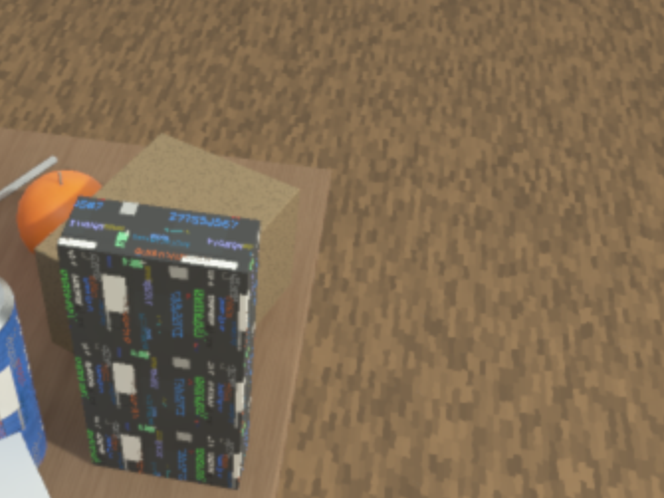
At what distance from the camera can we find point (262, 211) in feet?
1.881

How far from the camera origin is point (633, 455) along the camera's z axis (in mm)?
1547

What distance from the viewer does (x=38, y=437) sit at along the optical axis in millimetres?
510

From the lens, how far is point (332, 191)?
6.378 ft

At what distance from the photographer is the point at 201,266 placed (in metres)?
0.405

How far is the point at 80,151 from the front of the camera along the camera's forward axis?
2.407 ft

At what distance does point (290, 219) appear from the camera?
0.598m
